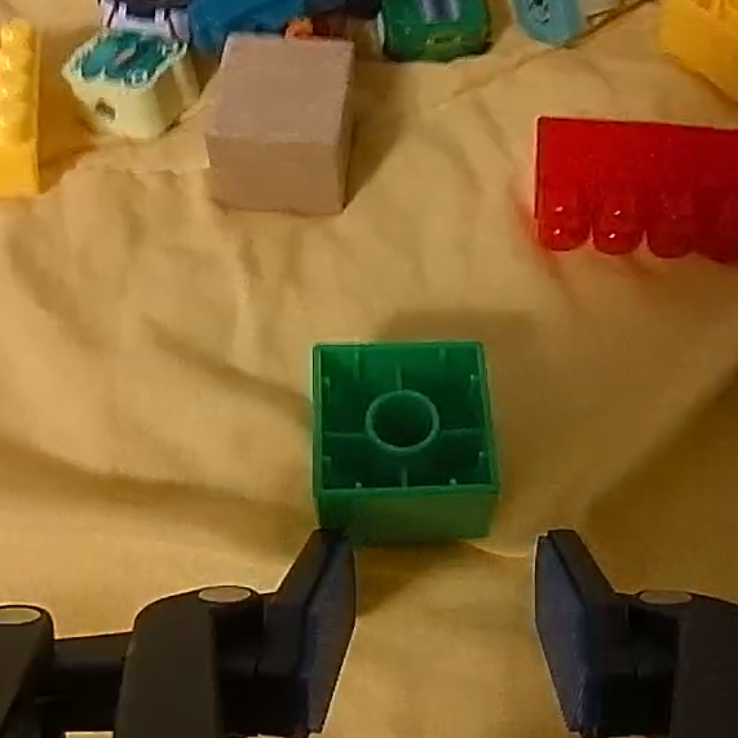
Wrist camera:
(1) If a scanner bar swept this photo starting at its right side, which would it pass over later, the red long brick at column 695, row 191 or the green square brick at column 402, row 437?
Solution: The green square brick
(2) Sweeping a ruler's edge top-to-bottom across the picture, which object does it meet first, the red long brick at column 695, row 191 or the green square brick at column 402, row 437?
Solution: The red long brick
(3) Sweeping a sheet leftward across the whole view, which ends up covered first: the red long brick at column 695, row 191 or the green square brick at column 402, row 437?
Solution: The red long brick
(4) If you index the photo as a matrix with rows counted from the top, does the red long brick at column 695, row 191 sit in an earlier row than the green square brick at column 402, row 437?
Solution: Yes
